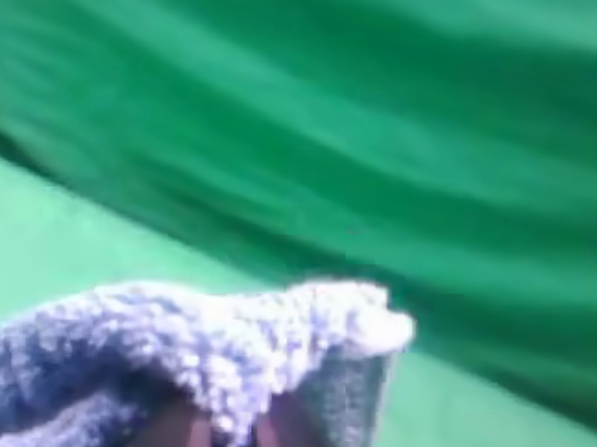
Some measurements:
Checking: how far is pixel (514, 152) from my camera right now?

42.7 cm

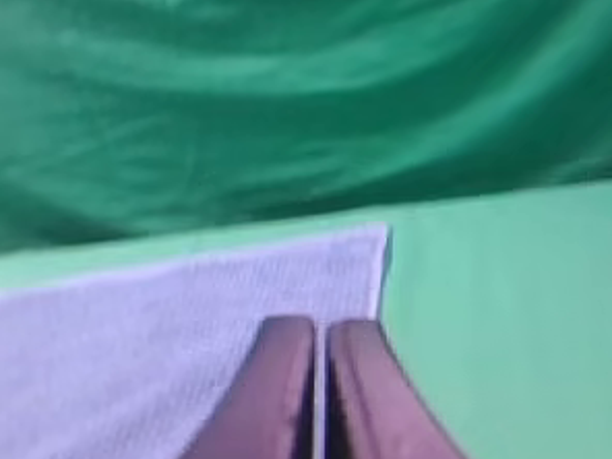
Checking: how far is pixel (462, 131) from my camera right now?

77.5 cm

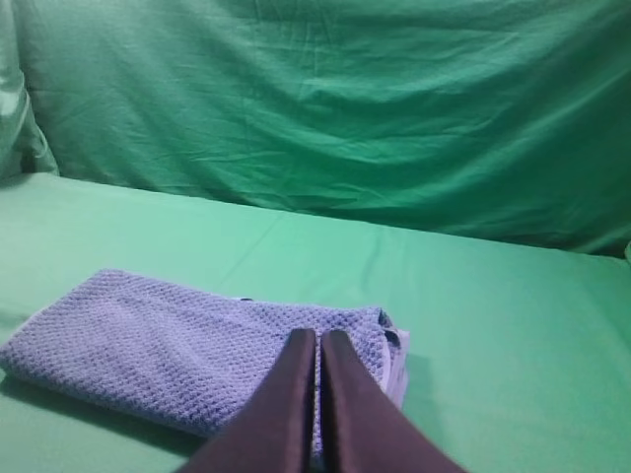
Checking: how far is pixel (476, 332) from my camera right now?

56.1 cm

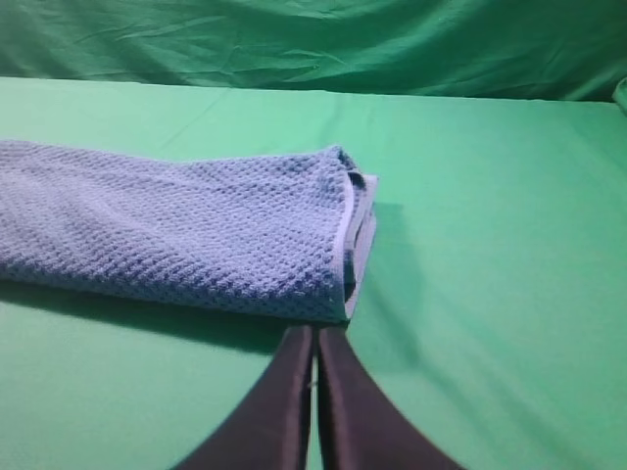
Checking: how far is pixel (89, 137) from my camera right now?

60.7 cm

